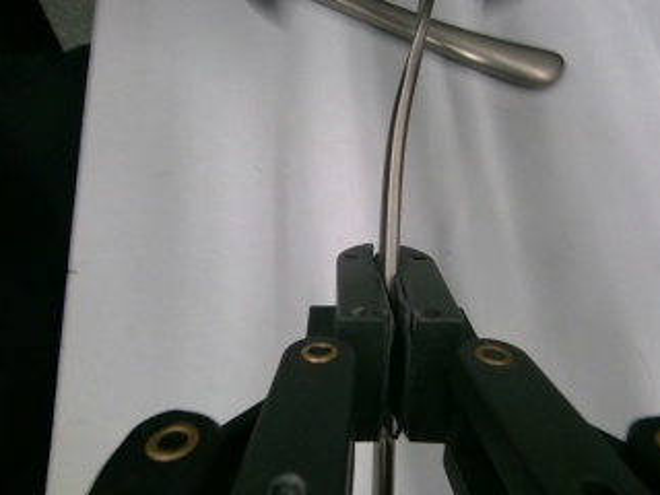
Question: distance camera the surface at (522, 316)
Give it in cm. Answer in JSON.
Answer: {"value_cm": 14.8}

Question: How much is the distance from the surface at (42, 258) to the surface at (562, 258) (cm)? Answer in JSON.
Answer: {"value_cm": 22.9}

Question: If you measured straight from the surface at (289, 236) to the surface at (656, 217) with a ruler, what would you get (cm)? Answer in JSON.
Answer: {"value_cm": 13.3}

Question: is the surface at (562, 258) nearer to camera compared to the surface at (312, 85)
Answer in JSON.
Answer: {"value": true}

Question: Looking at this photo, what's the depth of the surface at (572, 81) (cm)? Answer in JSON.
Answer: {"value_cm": 18.0}

